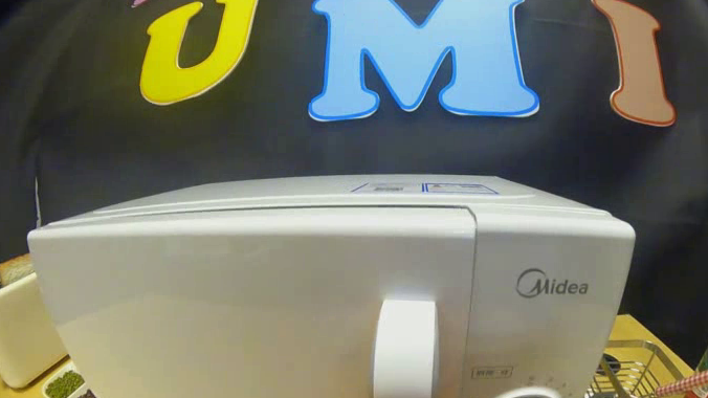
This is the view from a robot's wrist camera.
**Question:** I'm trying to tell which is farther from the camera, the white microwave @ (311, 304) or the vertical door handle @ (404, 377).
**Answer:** That would be the white microwave.

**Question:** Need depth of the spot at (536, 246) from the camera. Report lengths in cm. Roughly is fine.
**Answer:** 11 cm, roughly.

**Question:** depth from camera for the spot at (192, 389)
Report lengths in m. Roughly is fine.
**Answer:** About 0.15 m.

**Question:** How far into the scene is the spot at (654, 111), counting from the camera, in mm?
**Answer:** About 371 mm.

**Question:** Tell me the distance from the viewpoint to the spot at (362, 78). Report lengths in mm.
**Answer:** Roughly 511 mm.

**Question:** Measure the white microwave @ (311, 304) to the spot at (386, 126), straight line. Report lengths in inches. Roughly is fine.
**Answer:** It's about 17 in.

